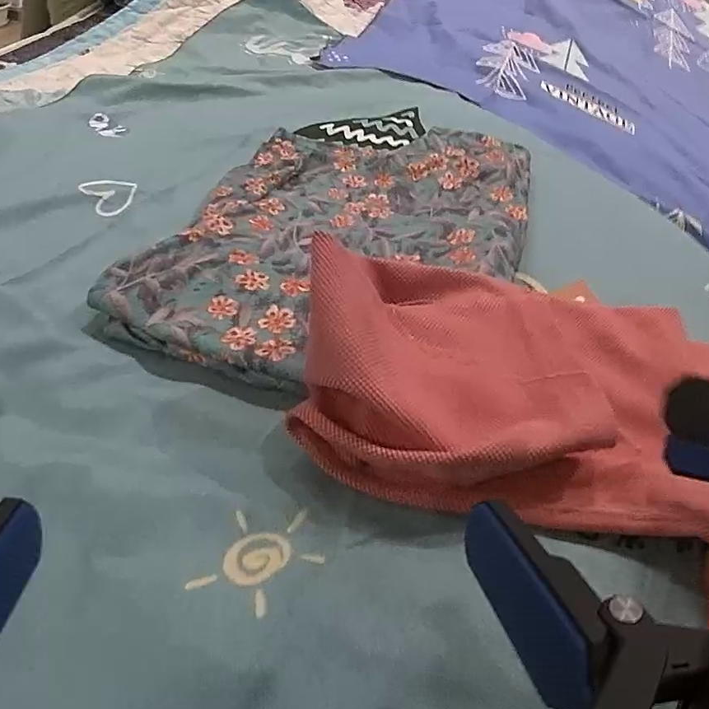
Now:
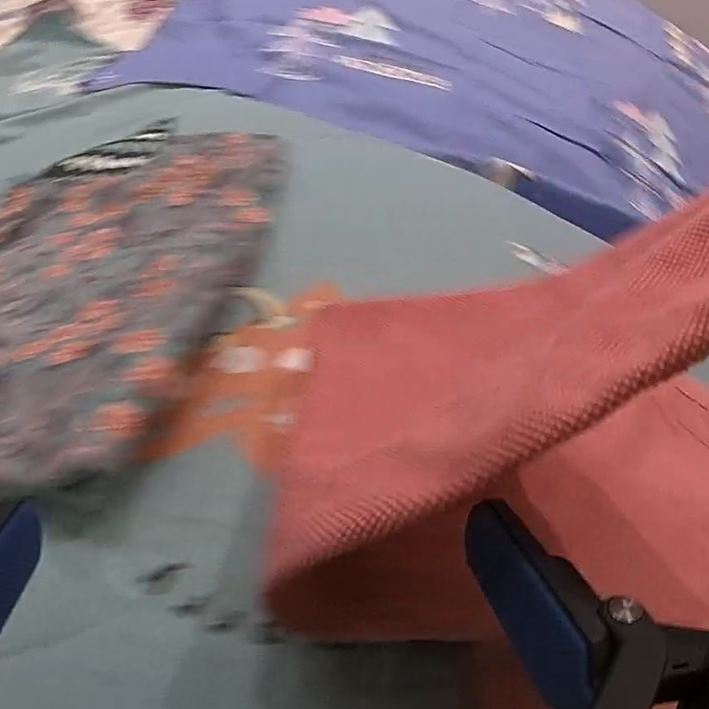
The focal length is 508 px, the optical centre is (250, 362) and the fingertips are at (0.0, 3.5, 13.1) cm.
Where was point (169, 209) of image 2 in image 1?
[443, 190]
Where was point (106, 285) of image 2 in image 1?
[406, 242]
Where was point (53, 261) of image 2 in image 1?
[339, 211]
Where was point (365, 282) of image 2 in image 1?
[608, 288]
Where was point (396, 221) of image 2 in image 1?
[621, 243]
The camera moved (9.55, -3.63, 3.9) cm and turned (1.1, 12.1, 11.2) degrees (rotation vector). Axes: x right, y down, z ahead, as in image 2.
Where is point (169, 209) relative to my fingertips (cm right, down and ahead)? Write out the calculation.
Same point in image 1: (443, 190)
Lens distortion: too large to triangulate
Depth by eye: about 33.0 cm
Right of the camera: about -5.5 cm
Down from the camera: about -10.3 cm
From the fingertips = (right, down, depth) - fingertips = (-5.5, -10.3, 33.0) - (0.0, 3.5, 13.1) = (-5.5, -13.8, 19.9) cm
Between the fingers? no
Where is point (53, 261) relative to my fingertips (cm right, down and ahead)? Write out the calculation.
Same point in image 1: (339, 211)
Lens distortion: too large to triangulate
Depth by eye: about 31.0 cm
Right of the camera: about -12.8 cm
Down from the camera: about -6.6 cm
From the fingertips = (right, down, depth) - fingertips = (-12.8, -6.6, 31.0) - (0.0, 3.5, 13.1) = (-12.8, -10.1, 17.9) cm
Between the fingers? no
